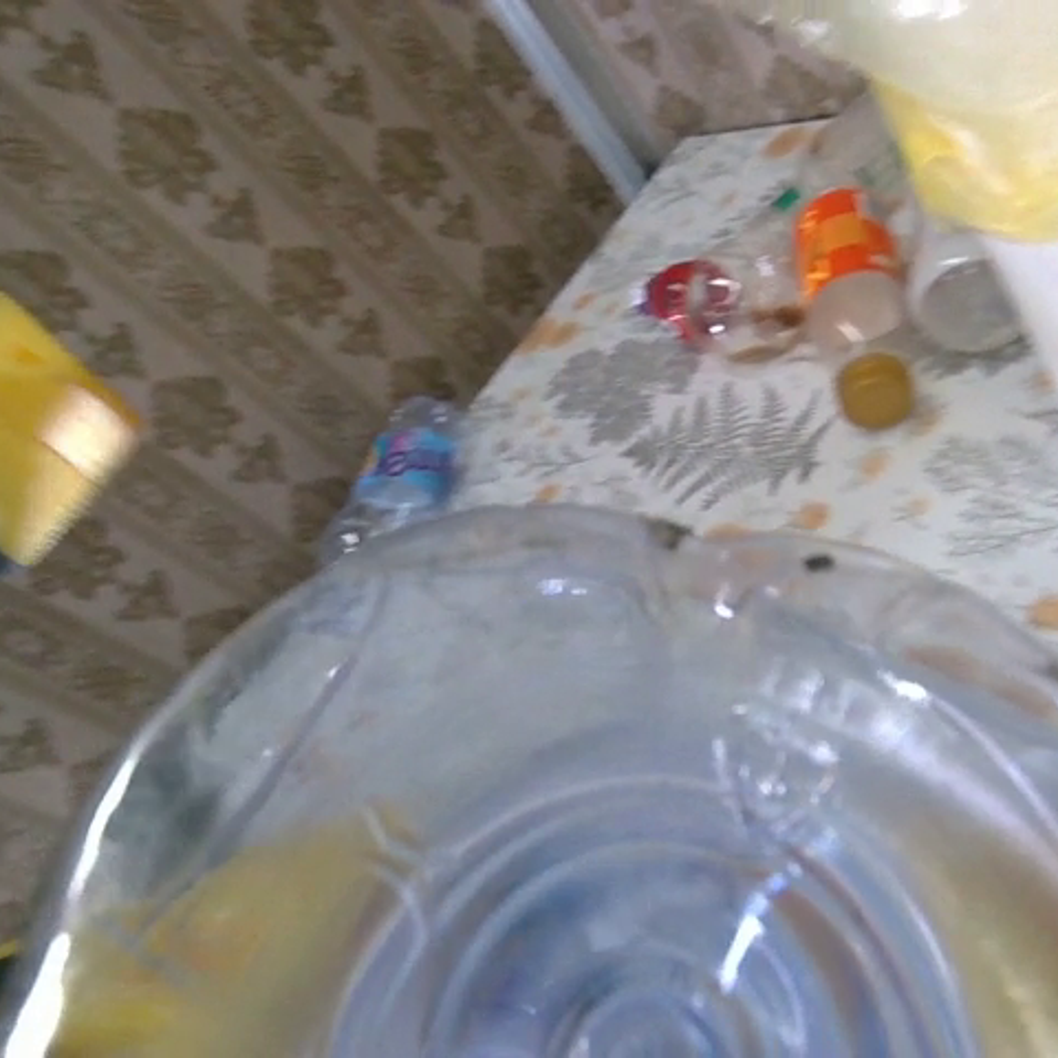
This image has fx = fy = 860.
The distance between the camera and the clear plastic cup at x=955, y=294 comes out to 0.427 meters.
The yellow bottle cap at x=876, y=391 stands 0.042 meters high.
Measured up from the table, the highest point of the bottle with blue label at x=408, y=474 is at 0.052 meters.
